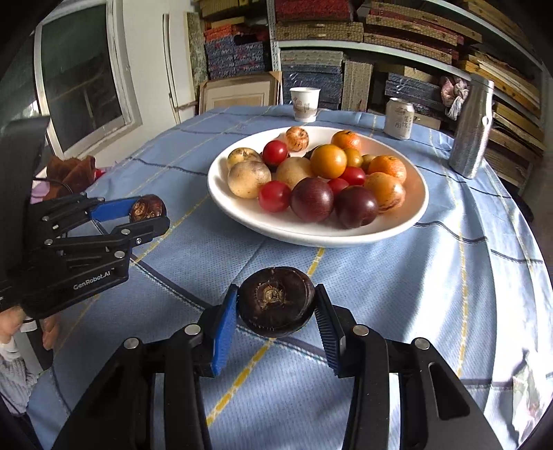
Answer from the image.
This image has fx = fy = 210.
Prompt: the camera and the point at (x=357, y=97) less than 0.8 m apart?
[A] Yes
[B] No
Response: B

Prompt: does the camera sit more than 0.08 m from the point at (x=417, y=324)
[A] No
[B] Yes
Response: B

Prompt: between the point at (x=255, y=408) and the point at (x=321, y=107) which is further from camera
[A] the point at (x=255, y=408)
[B] the point at (x=321, y=107)
Response: B

